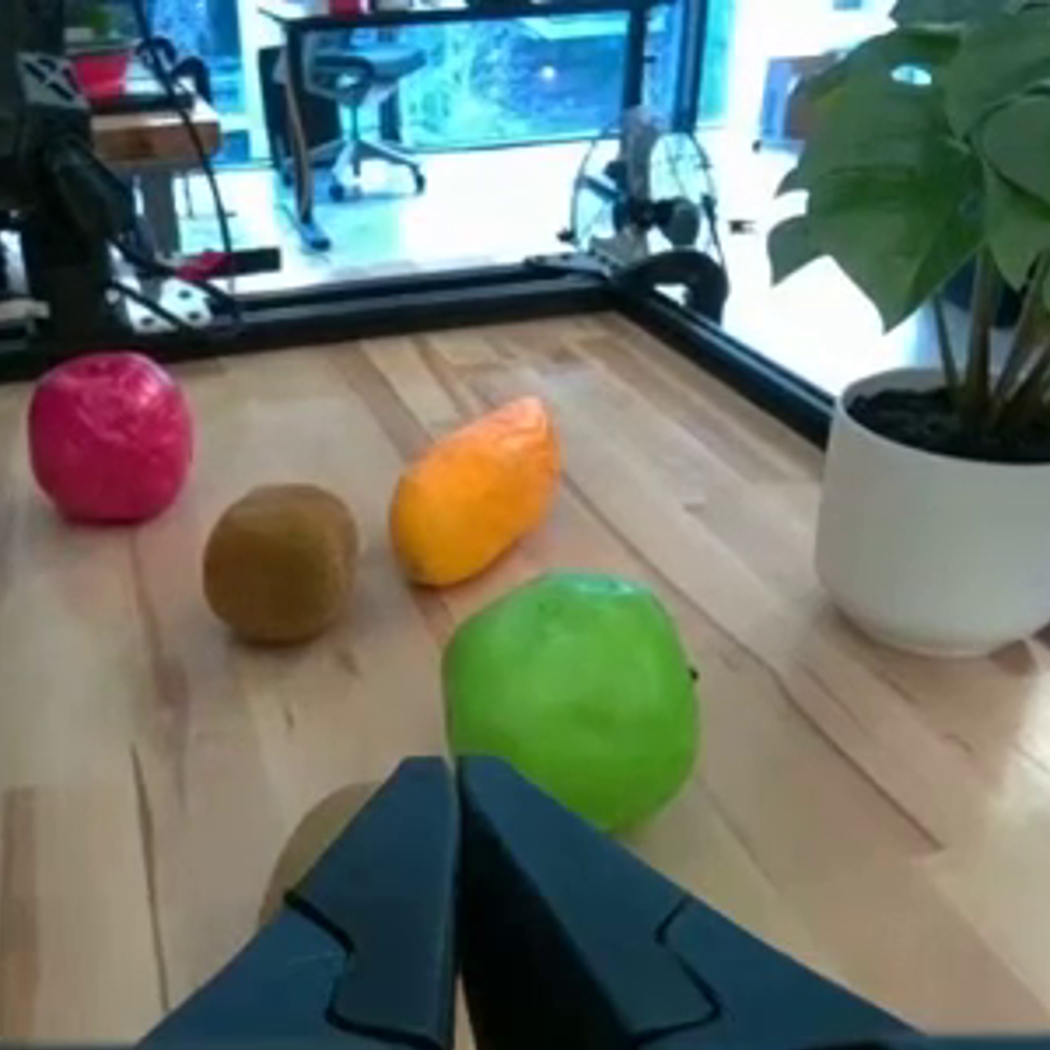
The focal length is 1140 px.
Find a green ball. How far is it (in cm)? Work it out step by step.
Position in the image: (568, 684)
Edge pixels: (446, 701), (694, 701)
Apparent span = 694 - 446 = 248 px
True span ≈ 7.0 cm
Depth = focal length * true span / apparent span = 1140 * 7.0 / 248 = 32.2 cm
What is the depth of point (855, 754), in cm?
37.5
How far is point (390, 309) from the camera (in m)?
0.763
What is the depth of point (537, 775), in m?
0.311
